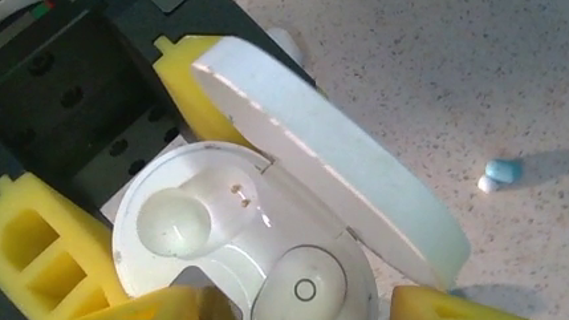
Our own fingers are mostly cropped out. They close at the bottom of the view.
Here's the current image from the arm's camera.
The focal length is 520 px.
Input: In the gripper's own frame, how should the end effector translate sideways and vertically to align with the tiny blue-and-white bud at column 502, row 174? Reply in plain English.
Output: The in-plane displacement from the gripper axis to the tiny blue-and-white bud at column 502, row 174 amounts to 137 mm to the right and 107 mm down.
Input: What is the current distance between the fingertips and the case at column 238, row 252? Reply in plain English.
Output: The case at column 238, row 252 lies roughly 17 mm from the fingertips.
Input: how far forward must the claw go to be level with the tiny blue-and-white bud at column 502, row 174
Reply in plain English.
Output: Moving straight along its axis, the tool tip reaches the level of the tiny blue-and-white bud at column 502, row 174 after 215 mm.
